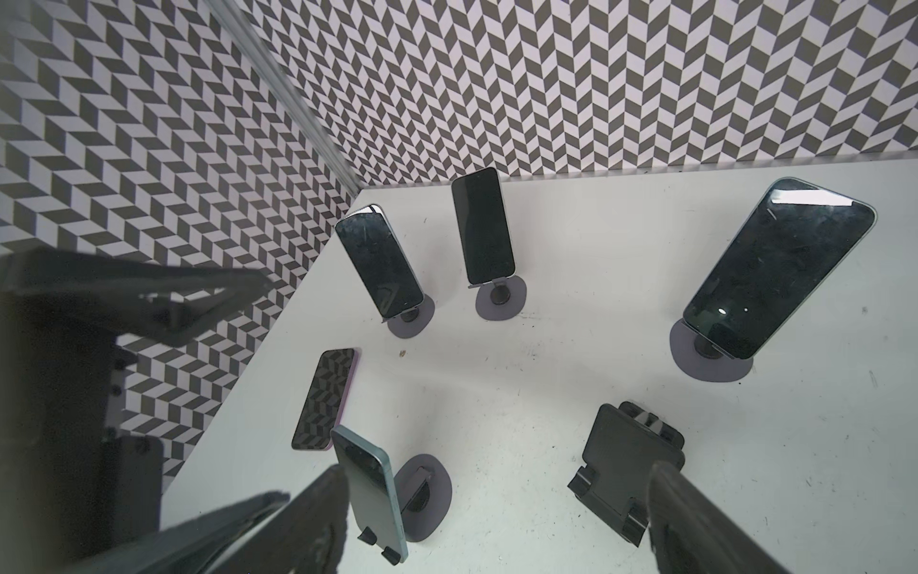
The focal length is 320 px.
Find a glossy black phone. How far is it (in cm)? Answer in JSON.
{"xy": [365, 232], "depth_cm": 44.5}
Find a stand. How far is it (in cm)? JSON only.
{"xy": [699, 359], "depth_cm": 36.9}
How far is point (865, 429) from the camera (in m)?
0.29
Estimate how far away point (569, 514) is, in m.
0.34
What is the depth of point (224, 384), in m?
0.63
